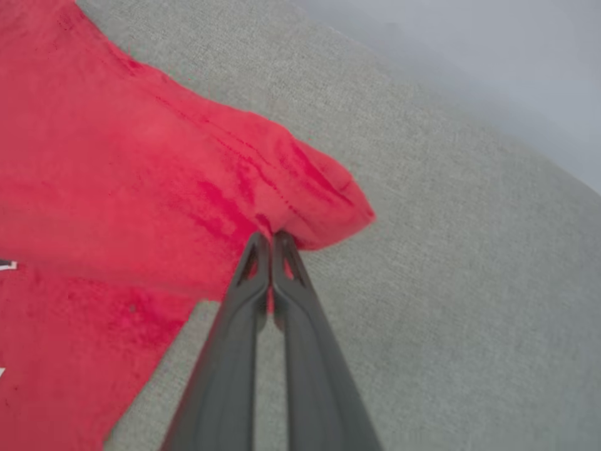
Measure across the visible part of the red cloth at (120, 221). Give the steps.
Actual span ≈ 21.8 cm
Edge pixels: (120, 51), (120, 414)
Apparent span = 414 - 51 = 363 px
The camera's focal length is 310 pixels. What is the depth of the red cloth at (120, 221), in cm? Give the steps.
Distance from the camera = focal length × actual span / apparent span = 310 × 21.8 / 363 = 18.6 cm
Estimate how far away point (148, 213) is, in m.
0.178
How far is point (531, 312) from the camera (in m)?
0.216
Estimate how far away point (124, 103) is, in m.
0.185
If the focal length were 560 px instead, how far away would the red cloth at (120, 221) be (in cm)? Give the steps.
Distance from the camera = focal length × actual span / apparent span = 560 × 21.8 / 363 = 33.6 cm
